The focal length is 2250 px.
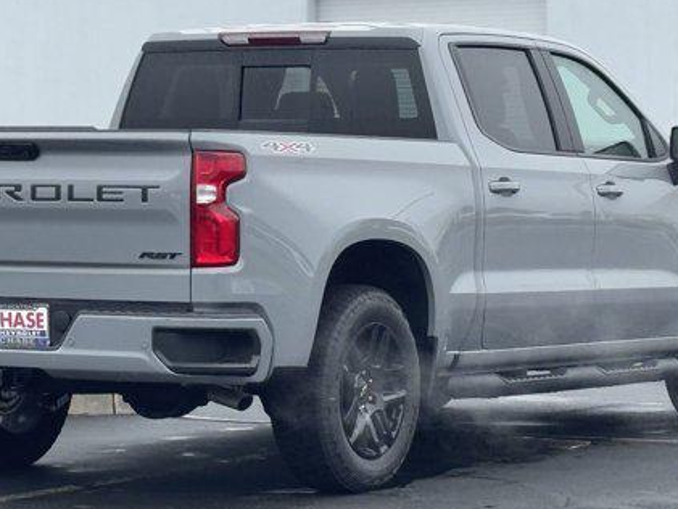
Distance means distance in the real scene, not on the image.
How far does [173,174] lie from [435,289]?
1.67m

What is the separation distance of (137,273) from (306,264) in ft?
2.35

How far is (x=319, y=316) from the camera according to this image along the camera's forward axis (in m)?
9.56

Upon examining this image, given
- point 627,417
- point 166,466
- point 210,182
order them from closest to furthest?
point 210,182, point 166,466, point 627,417

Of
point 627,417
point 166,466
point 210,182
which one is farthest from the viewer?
point 627,417

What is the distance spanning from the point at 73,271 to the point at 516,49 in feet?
10.00

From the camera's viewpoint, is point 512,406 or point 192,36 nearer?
point 192,36

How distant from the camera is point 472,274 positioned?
1040 centimetres

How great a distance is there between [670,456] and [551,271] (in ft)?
3.54

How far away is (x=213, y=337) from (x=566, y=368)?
271 centimetres

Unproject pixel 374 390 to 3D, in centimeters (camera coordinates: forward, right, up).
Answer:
(982, 15, -60)

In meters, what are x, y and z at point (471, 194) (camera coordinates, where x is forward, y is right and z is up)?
(10.35, 0.61, 0.28)

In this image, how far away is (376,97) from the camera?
35.0 feet

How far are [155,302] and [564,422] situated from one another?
4.18 metres

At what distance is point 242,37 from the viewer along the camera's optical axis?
11.0 meters

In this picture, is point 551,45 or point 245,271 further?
point 551,45

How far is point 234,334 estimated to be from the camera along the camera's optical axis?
356 inches

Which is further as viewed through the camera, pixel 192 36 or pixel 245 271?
pixel 192 36

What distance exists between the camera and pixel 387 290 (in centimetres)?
1030

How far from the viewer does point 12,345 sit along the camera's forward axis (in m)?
9.31

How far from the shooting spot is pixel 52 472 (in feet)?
35.0

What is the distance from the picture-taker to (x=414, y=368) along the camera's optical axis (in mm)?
9991

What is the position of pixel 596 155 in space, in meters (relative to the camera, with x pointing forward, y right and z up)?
(11.42, 1.31, 0.50)
